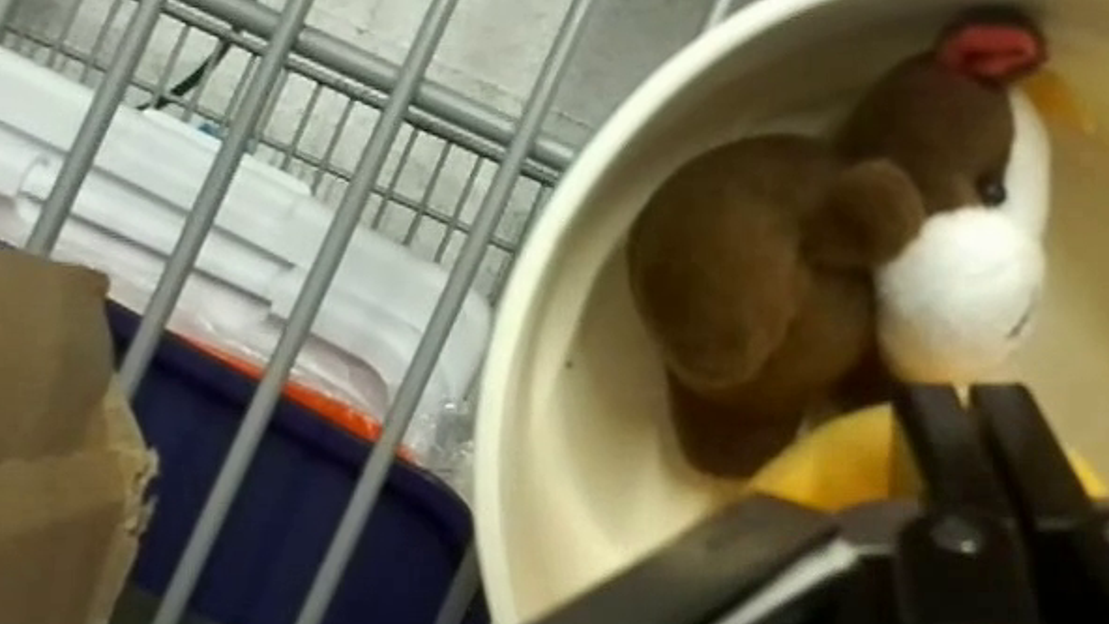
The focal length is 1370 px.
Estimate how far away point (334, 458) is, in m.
0.578
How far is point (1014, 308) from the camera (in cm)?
18.6
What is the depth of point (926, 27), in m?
0.181
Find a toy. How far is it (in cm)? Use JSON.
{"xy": [834, 255], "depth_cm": 17.7}
